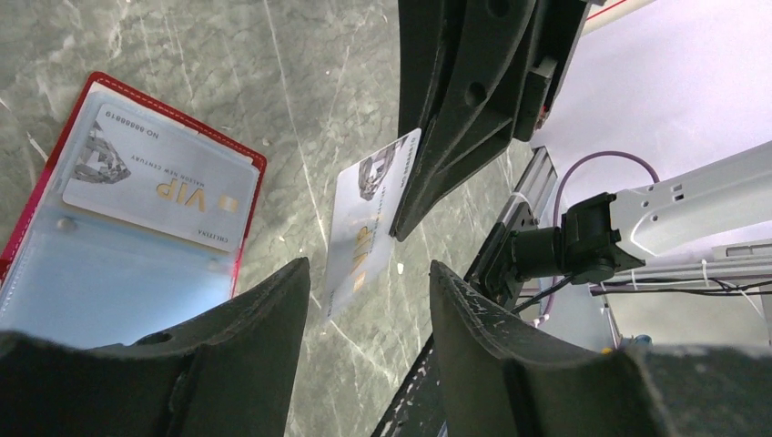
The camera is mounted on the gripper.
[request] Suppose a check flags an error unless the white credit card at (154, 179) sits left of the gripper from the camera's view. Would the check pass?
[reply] yes
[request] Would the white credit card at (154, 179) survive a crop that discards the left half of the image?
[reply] no
